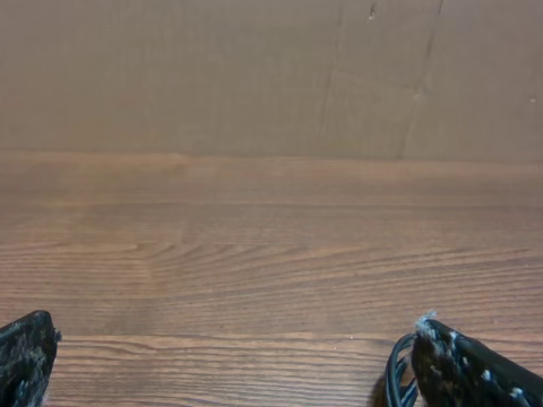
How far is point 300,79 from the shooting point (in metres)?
0.57

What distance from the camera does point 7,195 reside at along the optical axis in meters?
0.45

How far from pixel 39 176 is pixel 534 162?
2.697 feet

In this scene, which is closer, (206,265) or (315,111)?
(206,265)

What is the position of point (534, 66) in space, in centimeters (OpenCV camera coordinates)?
(41.0, -21.6, 60.9)

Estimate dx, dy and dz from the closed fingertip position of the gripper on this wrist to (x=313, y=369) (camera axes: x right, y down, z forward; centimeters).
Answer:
(4.1, 9.1, 18.4)

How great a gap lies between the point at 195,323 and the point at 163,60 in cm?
40.3

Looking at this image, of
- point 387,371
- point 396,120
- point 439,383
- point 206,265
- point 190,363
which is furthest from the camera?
point 396,120

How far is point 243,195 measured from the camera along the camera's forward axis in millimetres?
502

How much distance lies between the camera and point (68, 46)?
0.51m

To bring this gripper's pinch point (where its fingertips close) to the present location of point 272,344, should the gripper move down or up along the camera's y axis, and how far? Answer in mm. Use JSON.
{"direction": "down", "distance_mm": 79}

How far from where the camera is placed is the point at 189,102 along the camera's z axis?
56.9 centimetres

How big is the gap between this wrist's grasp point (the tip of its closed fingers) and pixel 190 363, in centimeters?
20.3

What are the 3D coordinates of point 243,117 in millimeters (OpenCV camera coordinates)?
(-46, -139, 591)

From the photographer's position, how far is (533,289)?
38.4 centimetres

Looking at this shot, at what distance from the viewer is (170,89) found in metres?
0.56

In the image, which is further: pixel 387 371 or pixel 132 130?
pixel 132 130

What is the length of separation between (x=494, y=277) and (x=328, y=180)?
24.7cm

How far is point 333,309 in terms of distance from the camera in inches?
13.19

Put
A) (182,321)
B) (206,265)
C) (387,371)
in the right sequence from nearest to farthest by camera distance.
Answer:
(387,371) → (182,321) → (206,265)

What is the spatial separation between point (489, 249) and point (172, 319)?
0.36m

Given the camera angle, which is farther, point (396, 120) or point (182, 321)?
point (396, 120)

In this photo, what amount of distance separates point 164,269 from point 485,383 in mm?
322

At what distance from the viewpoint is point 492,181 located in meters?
0.60

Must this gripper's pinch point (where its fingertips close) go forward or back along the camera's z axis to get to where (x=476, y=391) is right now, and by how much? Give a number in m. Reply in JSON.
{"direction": "back", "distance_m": 0.020}

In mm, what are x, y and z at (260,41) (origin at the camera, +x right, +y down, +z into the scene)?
(-17, -239, 541)

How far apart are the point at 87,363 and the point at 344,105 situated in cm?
50.7
